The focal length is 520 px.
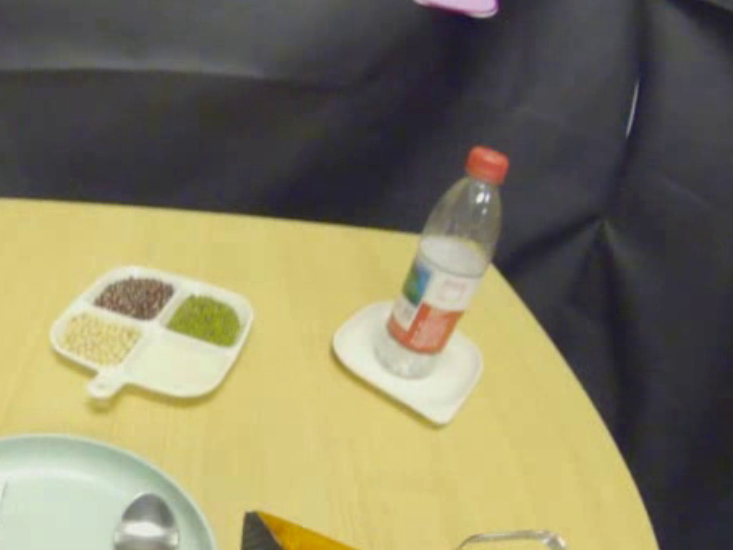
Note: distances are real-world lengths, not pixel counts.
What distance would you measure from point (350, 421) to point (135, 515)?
0.651 ft

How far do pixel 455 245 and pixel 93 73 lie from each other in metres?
0.597

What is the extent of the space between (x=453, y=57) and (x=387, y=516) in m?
0.780

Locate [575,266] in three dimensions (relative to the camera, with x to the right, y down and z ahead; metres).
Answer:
(0.456, -0.025, 1.036)

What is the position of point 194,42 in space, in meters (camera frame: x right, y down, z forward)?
(-0.220, -0.401, 0.680)

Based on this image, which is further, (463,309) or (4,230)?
(4,230)

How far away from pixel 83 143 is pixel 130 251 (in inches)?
11.65

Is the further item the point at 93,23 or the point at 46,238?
the point at 93,23

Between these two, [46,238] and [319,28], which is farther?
[319,28]

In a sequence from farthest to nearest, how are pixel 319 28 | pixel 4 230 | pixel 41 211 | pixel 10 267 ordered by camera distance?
pixel 319 28, pixel 41 211, pixel 4 230, pixel 10 267

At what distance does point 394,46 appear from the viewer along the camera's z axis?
77.9cm

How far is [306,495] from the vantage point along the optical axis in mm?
332

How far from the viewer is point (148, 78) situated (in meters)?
0.682

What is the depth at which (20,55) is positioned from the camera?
0.580 meters

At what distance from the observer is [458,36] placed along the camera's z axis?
2.606ft

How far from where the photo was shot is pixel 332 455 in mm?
372

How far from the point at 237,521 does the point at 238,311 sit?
24.2cm

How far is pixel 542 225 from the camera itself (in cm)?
98.3

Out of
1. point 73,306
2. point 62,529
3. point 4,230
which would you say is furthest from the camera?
point 4,230

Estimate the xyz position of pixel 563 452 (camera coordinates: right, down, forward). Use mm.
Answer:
(209, 178, 448)

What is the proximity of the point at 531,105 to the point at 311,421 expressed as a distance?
2.492ft

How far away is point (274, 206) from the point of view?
0.862 metres

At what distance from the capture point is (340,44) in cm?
75.3
